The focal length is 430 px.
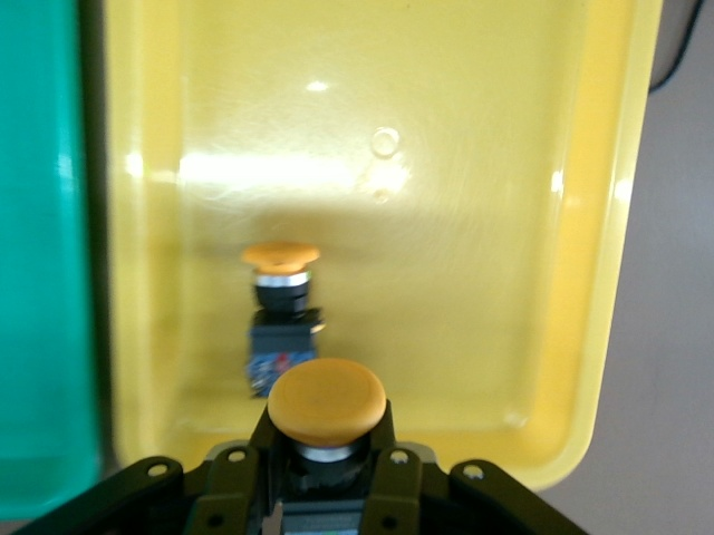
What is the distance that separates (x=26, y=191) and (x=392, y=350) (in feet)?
0.705

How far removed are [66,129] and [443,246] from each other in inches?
7.94

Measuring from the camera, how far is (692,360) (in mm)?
288

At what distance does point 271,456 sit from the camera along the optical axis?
0.126 metres

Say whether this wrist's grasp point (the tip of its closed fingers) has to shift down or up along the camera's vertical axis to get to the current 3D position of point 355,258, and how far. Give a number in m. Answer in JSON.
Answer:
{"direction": "up", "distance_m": 0.066}

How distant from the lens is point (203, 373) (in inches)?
9.76

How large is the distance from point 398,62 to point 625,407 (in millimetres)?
263

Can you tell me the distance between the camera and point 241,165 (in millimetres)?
232

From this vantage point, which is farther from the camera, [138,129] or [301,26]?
[301,26]

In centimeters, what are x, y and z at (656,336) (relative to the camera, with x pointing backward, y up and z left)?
(-28.1, -4.4, -19.5)

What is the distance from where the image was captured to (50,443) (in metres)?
0.242

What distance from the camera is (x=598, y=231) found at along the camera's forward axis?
0.798 ft

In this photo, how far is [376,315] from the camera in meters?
0.256

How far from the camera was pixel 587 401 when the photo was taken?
0.825 feet

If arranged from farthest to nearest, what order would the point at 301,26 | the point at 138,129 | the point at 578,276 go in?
the point at 578,276 → the point at 301,26 → the point at 138,129

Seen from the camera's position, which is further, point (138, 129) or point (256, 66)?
point (256, 66)

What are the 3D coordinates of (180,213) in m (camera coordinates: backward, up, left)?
(-0.231, 0.030, 0.097)

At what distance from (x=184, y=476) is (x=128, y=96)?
0.168m

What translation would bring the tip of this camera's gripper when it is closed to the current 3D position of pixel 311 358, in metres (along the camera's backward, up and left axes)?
(-0.061, 0.013, 0.014)

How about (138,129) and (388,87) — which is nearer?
(138,129)

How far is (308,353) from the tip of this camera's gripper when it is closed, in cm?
6.4

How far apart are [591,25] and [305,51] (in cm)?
16.0

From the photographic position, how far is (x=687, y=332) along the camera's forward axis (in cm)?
28.4

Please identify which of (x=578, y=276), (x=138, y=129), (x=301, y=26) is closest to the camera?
(x=138, y=129)

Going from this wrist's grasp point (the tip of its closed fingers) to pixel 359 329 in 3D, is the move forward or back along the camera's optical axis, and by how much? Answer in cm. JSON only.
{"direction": "forward", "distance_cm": 9.2}

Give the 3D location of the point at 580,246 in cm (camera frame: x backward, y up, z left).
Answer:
(-25.1, 1.3, -12.9)

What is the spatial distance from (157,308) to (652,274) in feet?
0.977
